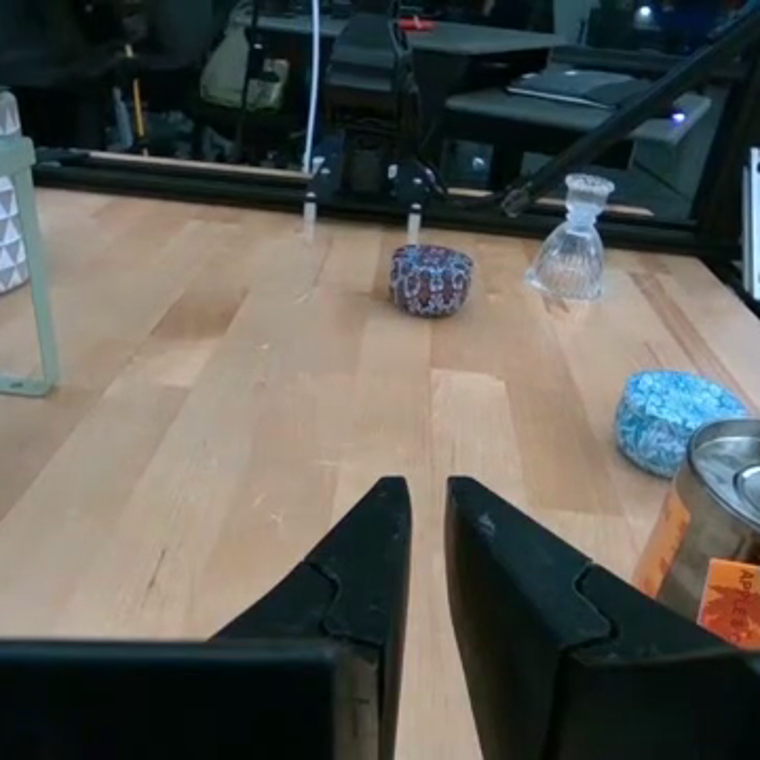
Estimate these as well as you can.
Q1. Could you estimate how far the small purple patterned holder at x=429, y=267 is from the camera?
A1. 50.8 centimeters

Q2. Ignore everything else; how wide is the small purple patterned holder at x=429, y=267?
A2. 5.8 centimeters

